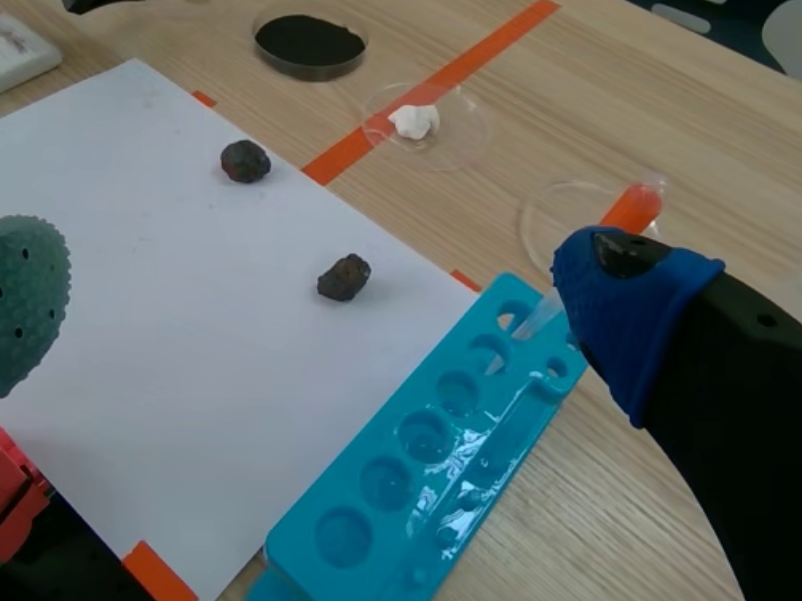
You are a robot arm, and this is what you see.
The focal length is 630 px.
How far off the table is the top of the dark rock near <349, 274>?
0.8 in

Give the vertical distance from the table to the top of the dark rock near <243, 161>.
0.8 in

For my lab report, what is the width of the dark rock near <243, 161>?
1.0 in

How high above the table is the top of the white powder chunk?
0.6 in

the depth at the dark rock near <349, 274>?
13.0 in

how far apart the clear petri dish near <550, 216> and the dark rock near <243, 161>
7.7 in

